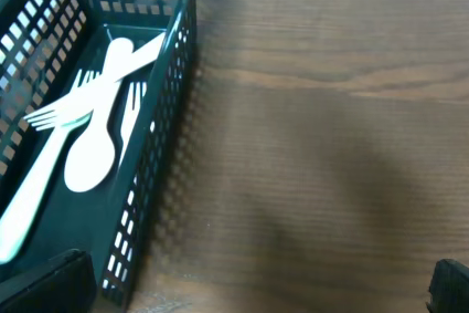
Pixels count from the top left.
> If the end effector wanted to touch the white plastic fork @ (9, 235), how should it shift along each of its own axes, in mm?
left by 162 millimetres, down by 72 millimetres, forward by 113 millimetres
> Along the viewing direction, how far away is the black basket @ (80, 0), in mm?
322 millimetres
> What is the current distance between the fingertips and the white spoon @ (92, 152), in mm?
212 millimetres
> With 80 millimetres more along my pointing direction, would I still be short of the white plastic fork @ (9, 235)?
yes
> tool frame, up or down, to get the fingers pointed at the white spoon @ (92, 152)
down
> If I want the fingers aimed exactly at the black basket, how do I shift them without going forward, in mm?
left by 164 millimetres, up by 62 millimetres
